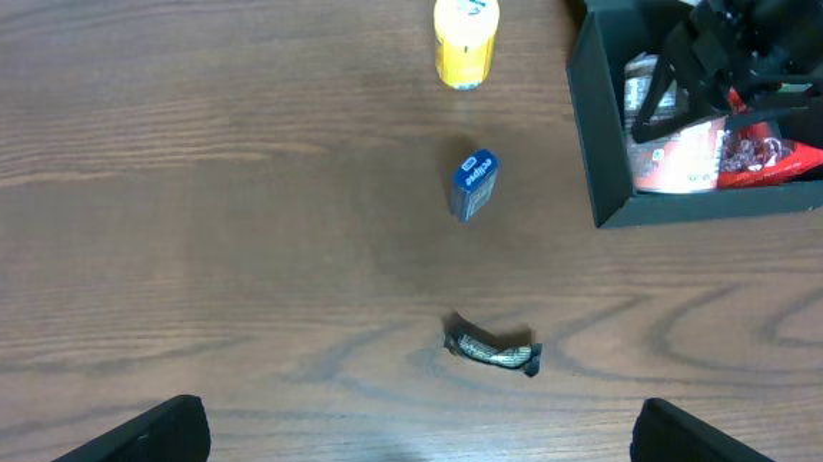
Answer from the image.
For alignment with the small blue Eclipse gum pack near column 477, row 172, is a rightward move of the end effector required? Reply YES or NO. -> YES
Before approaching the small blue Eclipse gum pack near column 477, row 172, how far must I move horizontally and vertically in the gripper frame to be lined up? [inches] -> 2.0 in to the right; 1.2 in down
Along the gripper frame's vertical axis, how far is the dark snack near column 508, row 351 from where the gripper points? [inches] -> 6.5 in down
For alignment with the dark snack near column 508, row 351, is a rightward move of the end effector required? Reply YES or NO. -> YES
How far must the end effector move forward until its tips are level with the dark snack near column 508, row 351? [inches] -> 9.4 in
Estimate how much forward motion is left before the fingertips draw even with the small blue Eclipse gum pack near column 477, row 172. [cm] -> 29.5 cm
